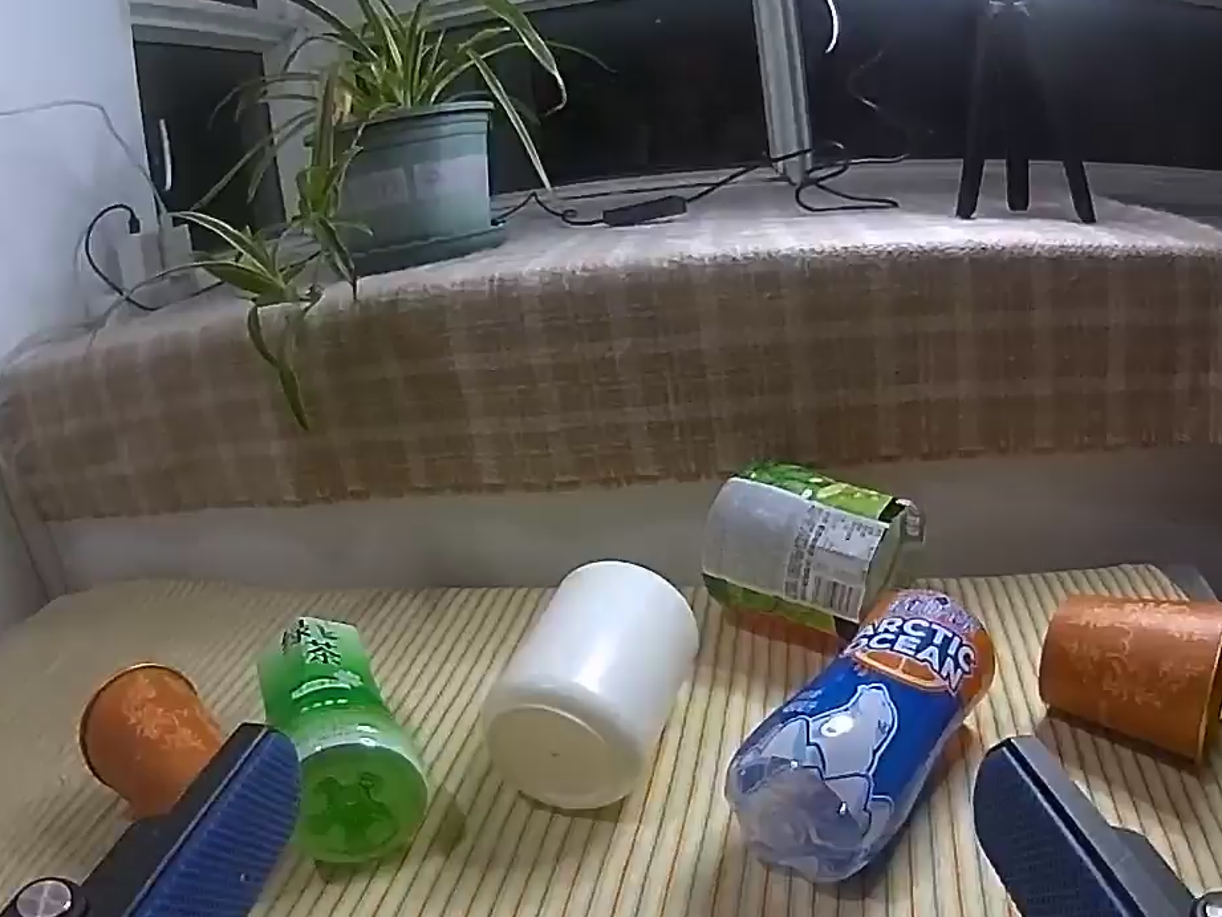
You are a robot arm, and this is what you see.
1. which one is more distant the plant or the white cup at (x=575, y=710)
The plant.
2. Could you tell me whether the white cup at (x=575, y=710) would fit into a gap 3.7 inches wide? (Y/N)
Y.
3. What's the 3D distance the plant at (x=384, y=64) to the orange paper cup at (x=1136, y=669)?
About 24.8 inches.
